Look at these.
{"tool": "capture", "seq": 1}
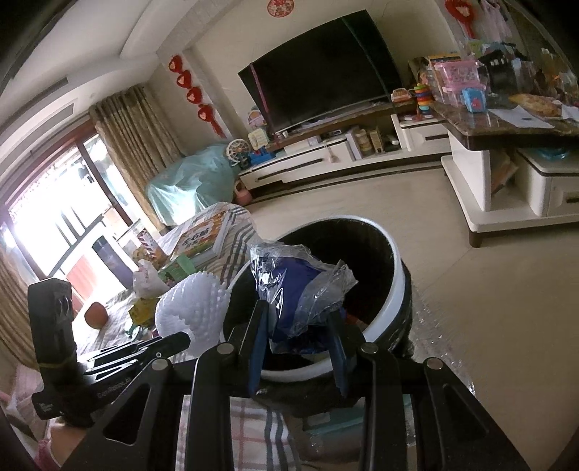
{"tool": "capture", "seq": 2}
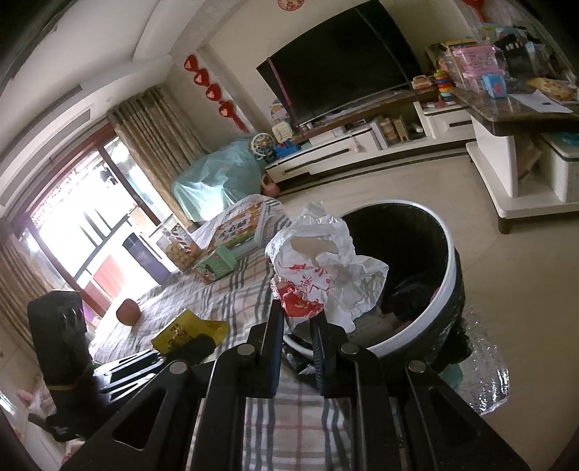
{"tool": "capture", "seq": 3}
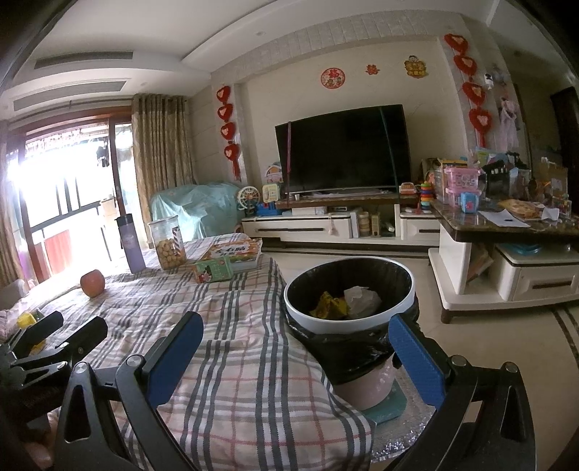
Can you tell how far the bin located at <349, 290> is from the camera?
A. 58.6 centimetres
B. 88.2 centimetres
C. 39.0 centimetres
C. 39.0 centimetres
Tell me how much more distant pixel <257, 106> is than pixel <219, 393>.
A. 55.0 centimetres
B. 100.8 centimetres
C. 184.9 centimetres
C. 184.9 centimetres
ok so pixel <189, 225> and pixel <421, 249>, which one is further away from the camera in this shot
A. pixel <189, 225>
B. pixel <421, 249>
A. pixel <189, 225>
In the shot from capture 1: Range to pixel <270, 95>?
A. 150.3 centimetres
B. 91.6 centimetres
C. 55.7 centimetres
A. 150.3 centimetres
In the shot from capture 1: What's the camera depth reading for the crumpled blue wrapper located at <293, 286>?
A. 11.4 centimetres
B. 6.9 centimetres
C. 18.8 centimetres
A. 11.4 centimetres
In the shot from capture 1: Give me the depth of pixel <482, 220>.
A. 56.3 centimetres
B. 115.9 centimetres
A. 56.3 centimetres
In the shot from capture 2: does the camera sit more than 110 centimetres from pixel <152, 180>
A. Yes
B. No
A. Yes
